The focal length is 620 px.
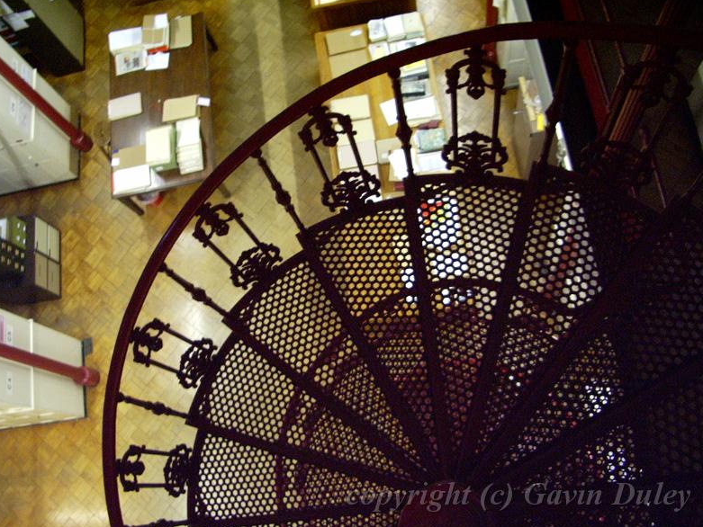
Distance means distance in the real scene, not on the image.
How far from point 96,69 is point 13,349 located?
4.22 metres

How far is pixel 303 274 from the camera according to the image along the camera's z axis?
10.7 ft

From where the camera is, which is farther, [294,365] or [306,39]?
[306,39]

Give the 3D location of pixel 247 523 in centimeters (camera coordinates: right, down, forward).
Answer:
(-50, 127, 304)

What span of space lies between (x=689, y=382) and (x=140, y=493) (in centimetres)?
554

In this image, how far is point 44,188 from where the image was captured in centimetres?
785

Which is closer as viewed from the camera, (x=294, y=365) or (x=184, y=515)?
(x=294, y=365)

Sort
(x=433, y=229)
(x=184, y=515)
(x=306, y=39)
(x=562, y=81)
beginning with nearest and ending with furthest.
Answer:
(x=562, y=81) < (x=433, y=229) < (x=184, y=515) < (x=306, y=39)

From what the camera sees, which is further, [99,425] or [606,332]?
[99,425]

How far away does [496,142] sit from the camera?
2887 millimetres

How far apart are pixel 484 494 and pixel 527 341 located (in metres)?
0.76

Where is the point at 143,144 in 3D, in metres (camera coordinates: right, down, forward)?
(-2.37, -1.36, 7.09)

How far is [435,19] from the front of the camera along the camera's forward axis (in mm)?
7802

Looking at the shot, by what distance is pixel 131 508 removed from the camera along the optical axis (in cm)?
639

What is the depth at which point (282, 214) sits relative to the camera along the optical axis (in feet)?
23.7

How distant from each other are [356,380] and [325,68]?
4.91m

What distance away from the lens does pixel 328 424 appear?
10.4ft

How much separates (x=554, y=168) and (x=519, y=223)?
0.29m

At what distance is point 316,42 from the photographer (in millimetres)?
7351

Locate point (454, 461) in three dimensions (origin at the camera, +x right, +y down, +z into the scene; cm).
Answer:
(45, 86, 271)

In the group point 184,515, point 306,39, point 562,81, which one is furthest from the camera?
point 306,39

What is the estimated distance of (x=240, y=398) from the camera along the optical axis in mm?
3581

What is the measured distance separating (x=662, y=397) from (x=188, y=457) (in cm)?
233
